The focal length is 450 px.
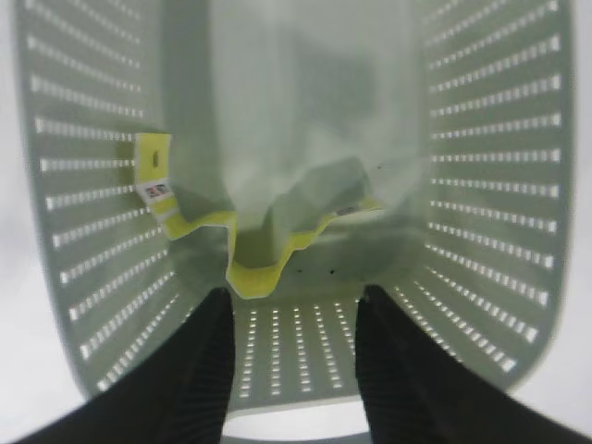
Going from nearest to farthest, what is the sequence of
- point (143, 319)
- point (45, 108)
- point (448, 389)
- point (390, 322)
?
point (448, 389) → point (390, 322) → point (45, 108) → point (143, 319)

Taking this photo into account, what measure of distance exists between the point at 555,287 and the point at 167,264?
0.524 feet

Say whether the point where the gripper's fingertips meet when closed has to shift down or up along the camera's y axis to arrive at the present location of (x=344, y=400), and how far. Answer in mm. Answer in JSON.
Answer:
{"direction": "down", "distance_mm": 41}

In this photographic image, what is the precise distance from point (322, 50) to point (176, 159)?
0.282 ft

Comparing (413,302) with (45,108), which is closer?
(45,108)

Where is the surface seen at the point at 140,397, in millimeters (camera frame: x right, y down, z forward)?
(-25, 30, 71)

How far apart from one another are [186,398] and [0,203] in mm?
189

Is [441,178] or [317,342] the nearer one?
[317,342]

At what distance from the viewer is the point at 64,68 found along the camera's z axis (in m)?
0.157

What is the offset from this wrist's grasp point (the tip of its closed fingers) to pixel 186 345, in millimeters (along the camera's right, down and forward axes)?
(-20, 2, -34)

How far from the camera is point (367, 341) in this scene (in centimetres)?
10.5

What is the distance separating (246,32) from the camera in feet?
0.691

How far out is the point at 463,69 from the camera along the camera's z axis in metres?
0.193

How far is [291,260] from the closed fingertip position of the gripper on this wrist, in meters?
0.103

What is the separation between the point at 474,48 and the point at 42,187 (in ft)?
0.550

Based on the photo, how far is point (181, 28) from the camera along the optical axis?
8.21 inches

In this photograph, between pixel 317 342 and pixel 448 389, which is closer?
pixel 448 389

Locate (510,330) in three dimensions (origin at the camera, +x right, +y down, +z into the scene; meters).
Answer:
(0.072, 0.043, 0.156)

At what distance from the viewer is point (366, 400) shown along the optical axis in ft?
0.356

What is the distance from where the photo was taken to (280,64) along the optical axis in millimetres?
213

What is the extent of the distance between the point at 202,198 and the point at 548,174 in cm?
14.5

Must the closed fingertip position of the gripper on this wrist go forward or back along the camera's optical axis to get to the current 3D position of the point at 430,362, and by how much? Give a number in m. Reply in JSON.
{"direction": "back", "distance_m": 0.040}

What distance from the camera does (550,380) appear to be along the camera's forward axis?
0.241 m

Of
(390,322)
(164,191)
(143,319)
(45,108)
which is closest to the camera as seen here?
(390,322)

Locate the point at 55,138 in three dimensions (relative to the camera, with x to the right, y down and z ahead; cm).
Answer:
(-7.9, -2.2, 15.0)

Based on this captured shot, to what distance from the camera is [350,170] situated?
0.221m

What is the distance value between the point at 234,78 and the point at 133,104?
47mm
